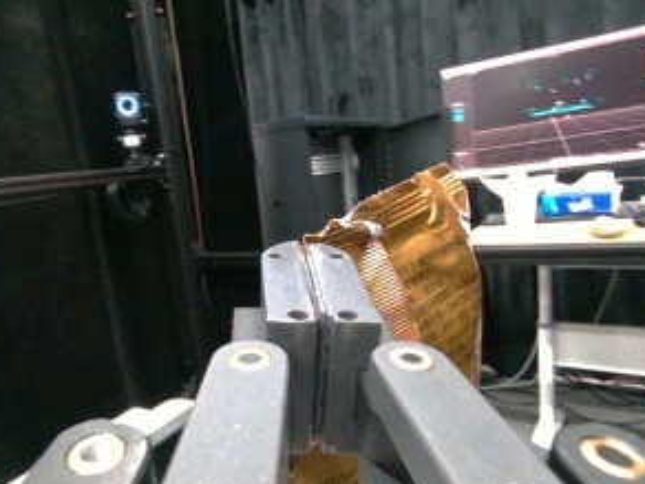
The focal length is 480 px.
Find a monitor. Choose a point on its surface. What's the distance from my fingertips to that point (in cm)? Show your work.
Where the fingertips would meet: at (297, 293), depth ≈ 11.2 cm
Monitor: at (577, 104), depth ≈ 133.4 cm
Ahead = object depth - fingertip depth = 133.4 - 11.2 = 122.2 cm
Right of the fingertips ≈ 88.1 cm
Down from the fingertips ≈ -45.4 cm
Total distance = √(ahead² + right² + down²) = √(122.2² + 88.1² + (-45.4)²) = 157.3 cm
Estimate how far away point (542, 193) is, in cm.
128.2
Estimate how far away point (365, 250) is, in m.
0.142
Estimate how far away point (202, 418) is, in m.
0.060
